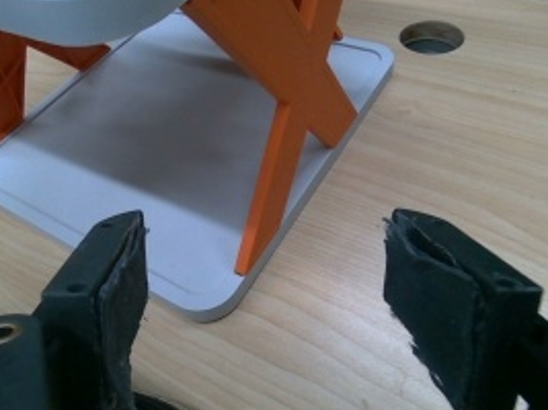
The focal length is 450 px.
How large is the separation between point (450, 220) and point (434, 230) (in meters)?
0.184

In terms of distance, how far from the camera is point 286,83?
0.639 feet

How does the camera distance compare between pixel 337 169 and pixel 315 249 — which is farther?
pixel 337 169

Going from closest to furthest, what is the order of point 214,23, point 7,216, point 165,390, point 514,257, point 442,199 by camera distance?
point 214,23 → point 165,390 → point 514,257 → point 442,199 → point 7,216

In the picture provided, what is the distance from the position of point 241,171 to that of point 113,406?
0.223m

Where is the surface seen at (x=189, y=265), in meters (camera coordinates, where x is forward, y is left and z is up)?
(0.244, 0.047, -0.034)

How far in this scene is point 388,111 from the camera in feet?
1.070

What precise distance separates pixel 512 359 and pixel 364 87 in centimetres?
28.0

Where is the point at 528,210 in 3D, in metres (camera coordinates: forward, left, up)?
(0.265, -0.142, -0.003)

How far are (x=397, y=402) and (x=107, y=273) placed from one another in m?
0.173

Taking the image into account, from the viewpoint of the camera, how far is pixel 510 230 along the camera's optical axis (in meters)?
0.257

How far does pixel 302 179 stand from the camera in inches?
10.87

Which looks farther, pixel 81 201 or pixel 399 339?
pixel 81 201

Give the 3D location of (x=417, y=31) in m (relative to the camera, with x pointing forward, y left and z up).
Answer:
(0.386, -0.119, 0.145)

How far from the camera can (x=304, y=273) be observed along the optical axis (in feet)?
0.817

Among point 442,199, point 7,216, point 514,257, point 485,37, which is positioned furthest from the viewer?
point 485,37

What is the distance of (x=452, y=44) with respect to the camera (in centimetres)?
37.0

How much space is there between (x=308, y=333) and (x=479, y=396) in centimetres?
15.5

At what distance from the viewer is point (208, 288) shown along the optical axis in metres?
0.234

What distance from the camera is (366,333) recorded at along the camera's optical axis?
0.741ft

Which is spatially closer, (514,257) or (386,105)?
(514,257)

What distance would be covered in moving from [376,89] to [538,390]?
0.935 feet

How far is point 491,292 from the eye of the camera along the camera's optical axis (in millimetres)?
71
